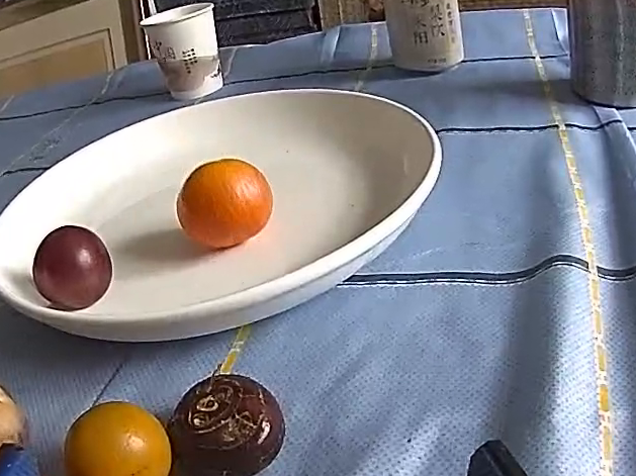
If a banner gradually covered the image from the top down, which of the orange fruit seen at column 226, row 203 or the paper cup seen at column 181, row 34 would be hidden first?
the paper cup
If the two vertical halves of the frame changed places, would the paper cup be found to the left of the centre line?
no
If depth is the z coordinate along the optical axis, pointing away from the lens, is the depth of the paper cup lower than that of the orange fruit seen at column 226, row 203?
no
